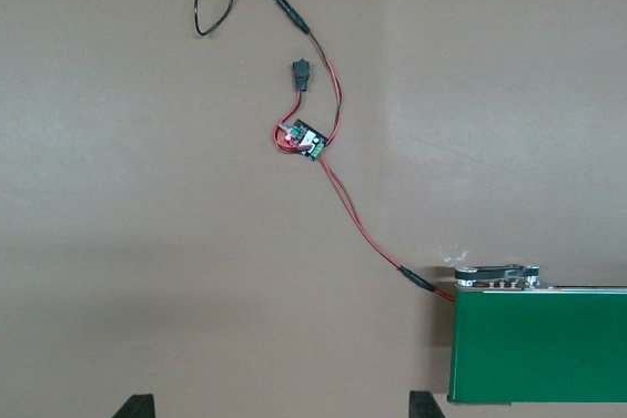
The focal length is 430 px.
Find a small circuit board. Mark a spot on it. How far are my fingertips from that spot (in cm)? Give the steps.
Where the fingertips would meet: at (285, 402), depth ~ 16.4 cm
Small circuit board: at (302, 135), depth ~ 56.5 cm
Forward = object depth - fingertip depth = 56.5 - 16.4 = 40.1 cm
Right of the fingertips ~ -0.2 cm
Down from the fingertips ~ -19.9 cm
Straight-line distance = sqrt(forward**2 + right**2 + down**2) = sqrt(40.1**2 + (-0.2)**2 + (-19.9)**2) = 44.8 cm
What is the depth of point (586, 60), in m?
0.573
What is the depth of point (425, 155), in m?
0.583
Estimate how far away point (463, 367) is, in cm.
55.5
